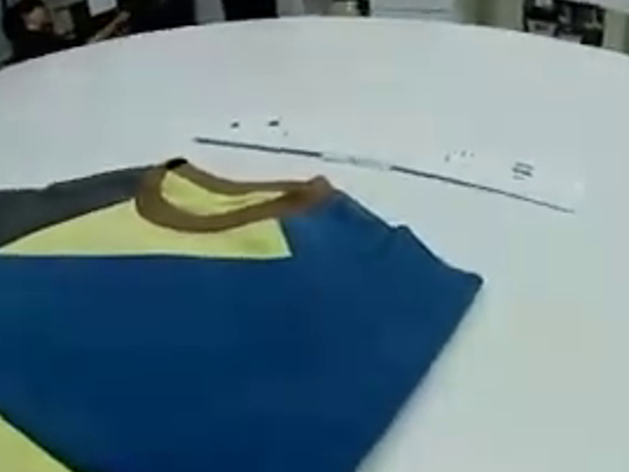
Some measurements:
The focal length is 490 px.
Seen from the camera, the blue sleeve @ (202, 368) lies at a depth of 182 mm.
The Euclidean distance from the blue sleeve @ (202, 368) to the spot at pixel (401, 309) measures 84 mm.
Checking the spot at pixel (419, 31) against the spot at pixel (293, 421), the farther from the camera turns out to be the spot at pixel (419, 31).
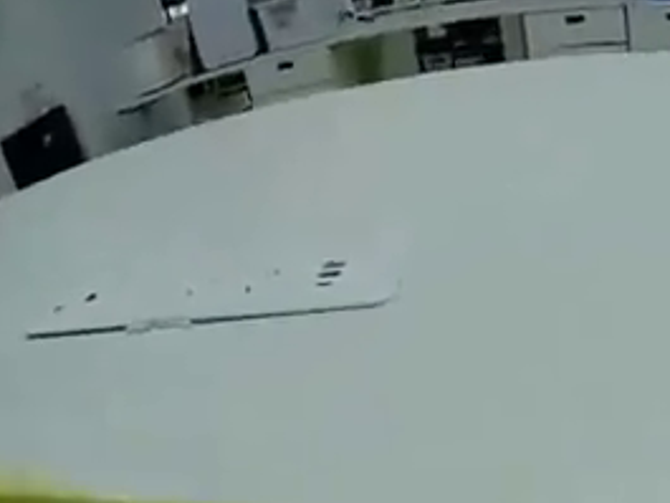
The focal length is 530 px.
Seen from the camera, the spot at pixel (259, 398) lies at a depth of 225 mm.
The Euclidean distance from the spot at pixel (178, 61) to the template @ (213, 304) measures 2384 mm.
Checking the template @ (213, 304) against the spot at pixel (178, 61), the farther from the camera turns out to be the spot at pixel (178, 61).
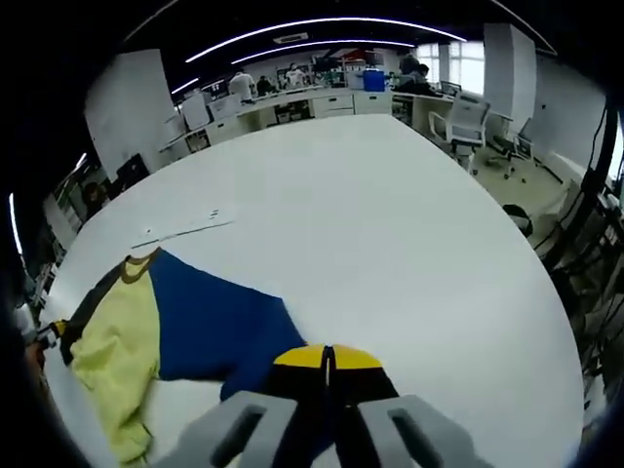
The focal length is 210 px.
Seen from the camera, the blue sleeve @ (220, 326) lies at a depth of 174 mm.
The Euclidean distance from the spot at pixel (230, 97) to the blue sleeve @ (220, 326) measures 2240 mm.
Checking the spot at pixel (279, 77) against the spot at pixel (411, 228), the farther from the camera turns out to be the spot at pixel (279, 77).
